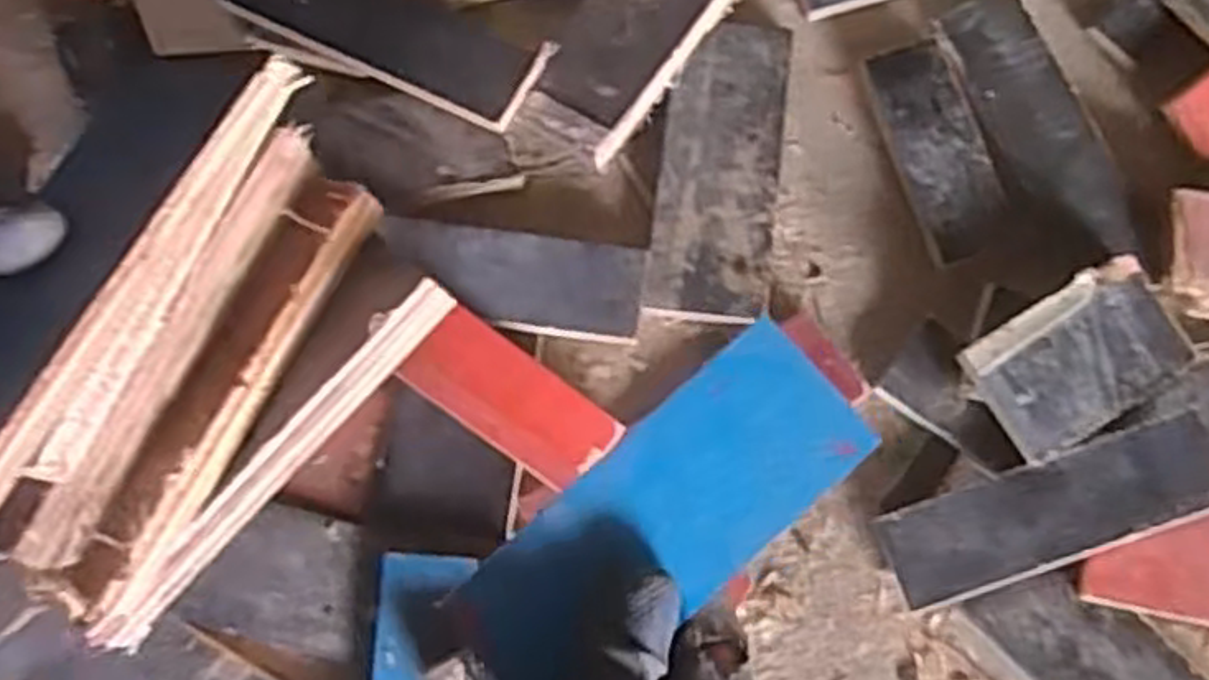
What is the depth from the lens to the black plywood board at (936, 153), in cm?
57.7
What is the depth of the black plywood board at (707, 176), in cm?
57.4
